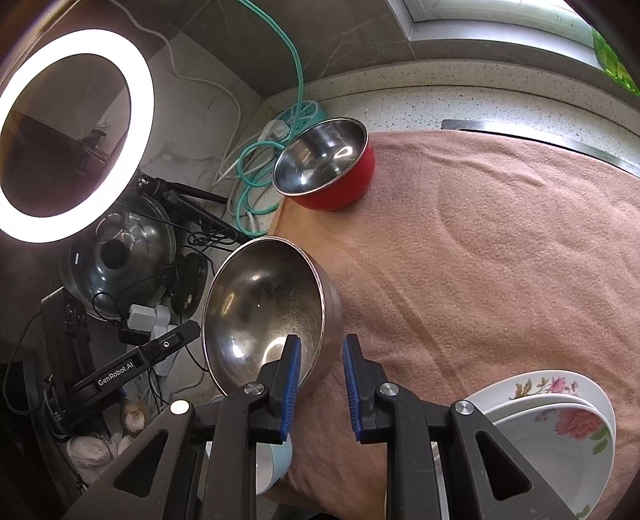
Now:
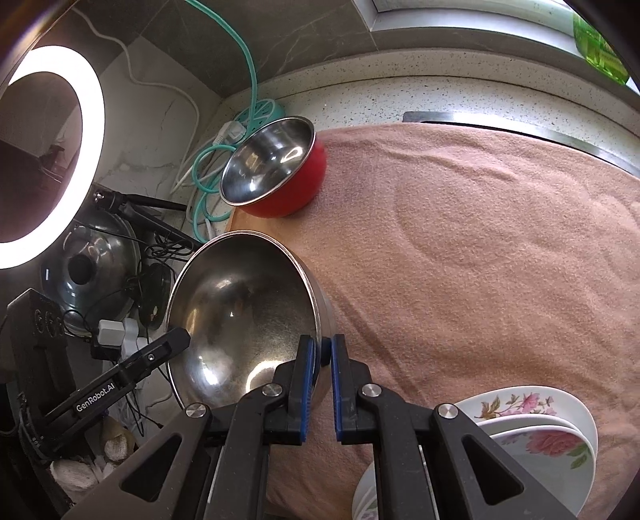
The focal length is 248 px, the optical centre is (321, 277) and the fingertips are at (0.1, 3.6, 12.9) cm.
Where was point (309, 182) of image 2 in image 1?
[360, 179]
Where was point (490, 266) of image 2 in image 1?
[522, 261]
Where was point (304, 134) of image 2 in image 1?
[355, 135]
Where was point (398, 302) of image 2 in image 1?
[441, 291]
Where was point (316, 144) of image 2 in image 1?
[368, 144]
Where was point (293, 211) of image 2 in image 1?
[343, 206]
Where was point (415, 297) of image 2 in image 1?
[457, 287]
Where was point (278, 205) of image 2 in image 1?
[329, 199]
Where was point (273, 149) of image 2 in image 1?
[324, 146]
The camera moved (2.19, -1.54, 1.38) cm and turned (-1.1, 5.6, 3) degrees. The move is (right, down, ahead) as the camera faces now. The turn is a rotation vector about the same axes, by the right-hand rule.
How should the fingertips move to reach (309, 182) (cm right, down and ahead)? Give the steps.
Match in image 1: (360, 179)
Lens distortion: too large to triangulate
Depth ≈ 20.3 cm
Right of the camera ≈ -1.0 cm
Down from the camera ≈ -8.3 cm
Offset = (right, down, depth) − fingertips = (-1.0, -8.3, 20.3) − (0.1, 3.6, 12.9) = (-1.1, -11.9, 7.4) cm
Between the fingers? no
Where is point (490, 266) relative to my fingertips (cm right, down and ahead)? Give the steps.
Match in image 1: (522, 261)
Lens distortion: too large to triangulate
Depth ≈ 15.1 cm
Right of the camera ≈ 12.4 cm
Down from the camera ≈ -0.8 cm
Offset = (right, down, depth) − fingertips = (12.4, -0.8, 15.1) − (0.1, 3.6, 12.9) = (12.3, -4.4, 2.2) cm
Between the fingers? no
